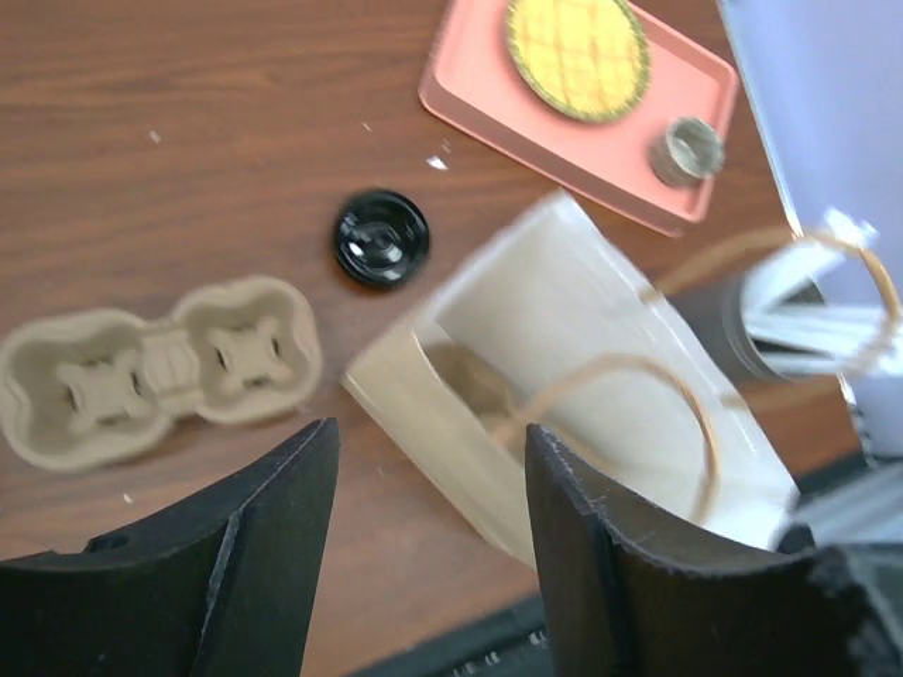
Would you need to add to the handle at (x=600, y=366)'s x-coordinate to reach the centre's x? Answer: No
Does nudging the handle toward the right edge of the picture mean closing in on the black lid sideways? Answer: No
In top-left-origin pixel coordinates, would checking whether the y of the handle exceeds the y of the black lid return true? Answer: Yes
